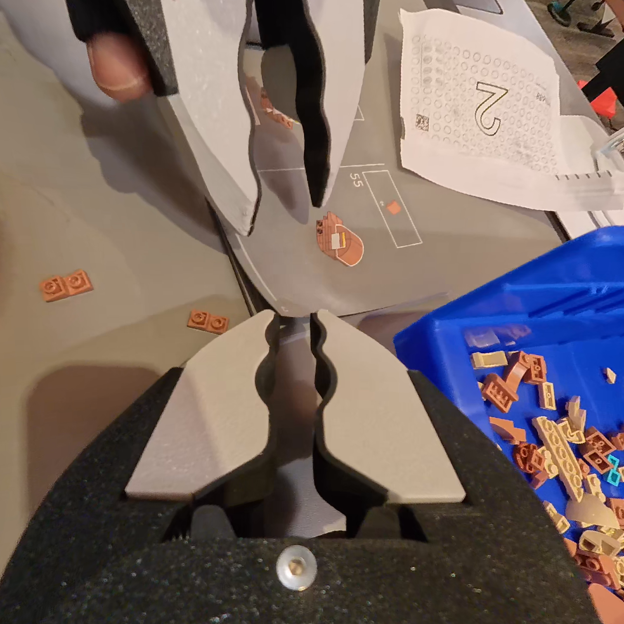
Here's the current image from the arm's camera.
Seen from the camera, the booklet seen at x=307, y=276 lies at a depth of 17.5 centimetres.
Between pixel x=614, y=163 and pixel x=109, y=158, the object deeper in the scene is pixel x=614, y=163.
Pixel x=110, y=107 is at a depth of 17.0 centimetres.
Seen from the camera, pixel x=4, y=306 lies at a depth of 12.0 centimetres.
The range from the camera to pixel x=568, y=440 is 19.7 centimetres.
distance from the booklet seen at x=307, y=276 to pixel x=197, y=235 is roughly 5.8 centimetres
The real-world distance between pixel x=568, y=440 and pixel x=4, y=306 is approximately 28.8 centimetres.
